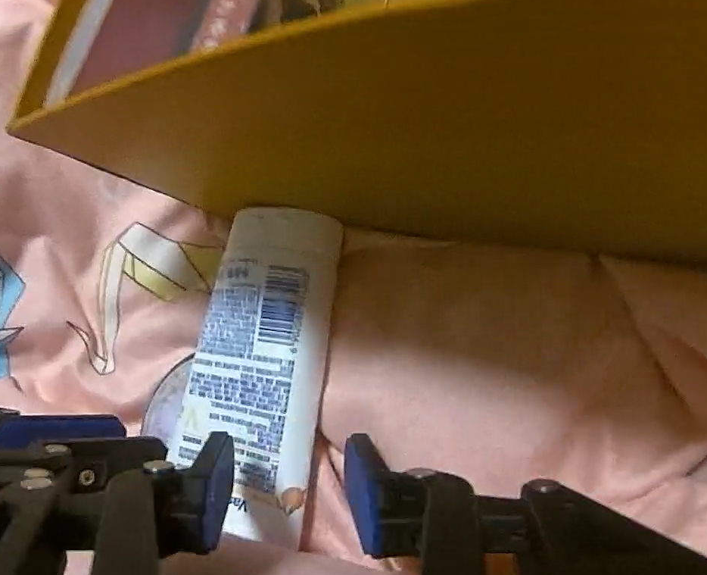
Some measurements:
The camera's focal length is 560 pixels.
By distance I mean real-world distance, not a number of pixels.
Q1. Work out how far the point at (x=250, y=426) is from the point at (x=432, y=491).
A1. 3.8 in

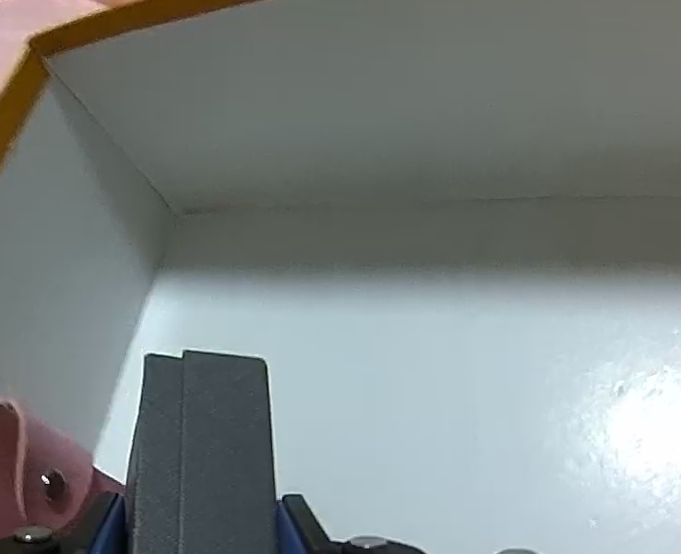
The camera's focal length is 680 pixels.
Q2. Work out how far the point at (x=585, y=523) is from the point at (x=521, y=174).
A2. 4.8 in

